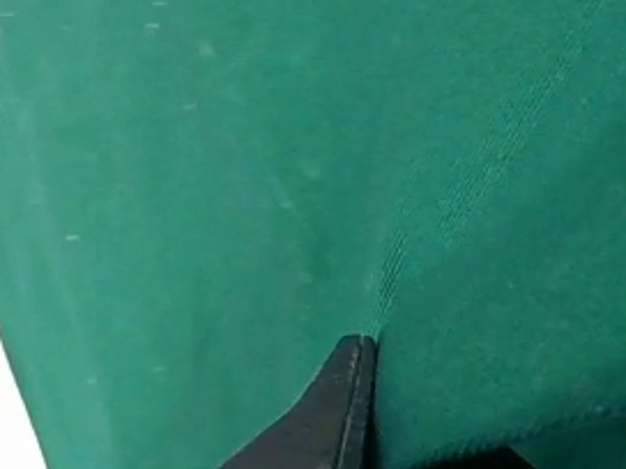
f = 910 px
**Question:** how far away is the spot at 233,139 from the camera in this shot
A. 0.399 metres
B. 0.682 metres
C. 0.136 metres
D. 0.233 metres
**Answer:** D

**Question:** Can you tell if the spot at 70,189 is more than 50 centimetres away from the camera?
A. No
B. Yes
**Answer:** A

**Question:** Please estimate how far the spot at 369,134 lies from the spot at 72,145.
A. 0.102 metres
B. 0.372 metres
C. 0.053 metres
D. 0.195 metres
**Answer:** D

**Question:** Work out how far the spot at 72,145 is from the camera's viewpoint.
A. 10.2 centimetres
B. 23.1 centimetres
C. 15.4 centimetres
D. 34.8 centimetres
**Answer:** D

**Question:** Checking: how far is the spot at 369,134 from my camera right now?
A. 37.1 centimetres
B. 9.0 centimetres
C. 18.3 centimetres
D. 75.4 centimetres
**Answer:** C

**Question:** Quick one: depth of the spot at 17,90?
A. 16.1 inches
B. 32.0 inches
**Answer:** A

